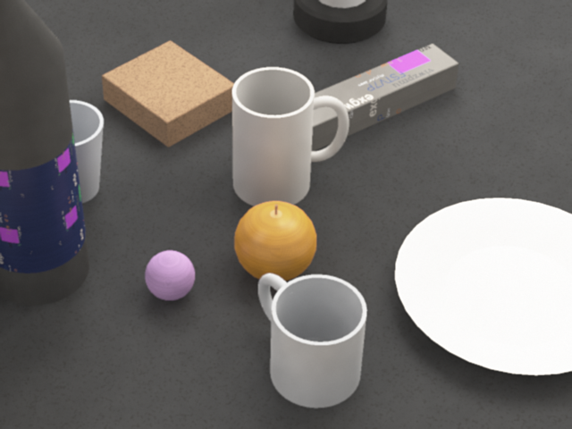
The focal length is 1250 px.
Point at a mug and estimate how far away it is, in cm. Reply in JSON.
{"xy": [316, 321], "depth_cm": 103.8}
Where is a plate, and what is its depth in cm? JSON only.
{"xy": [493, 283], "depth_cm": 110.2}
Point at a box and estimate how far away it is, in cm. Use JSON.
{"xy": [385, 92], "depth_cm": 125.1}
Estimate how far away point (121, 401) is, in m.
1.003
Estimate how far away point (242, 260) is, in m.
1.077
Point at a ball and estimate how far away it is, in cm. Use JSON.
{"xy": [170, 275], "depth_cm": 105.5}
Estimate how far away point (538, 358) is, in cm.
102.9
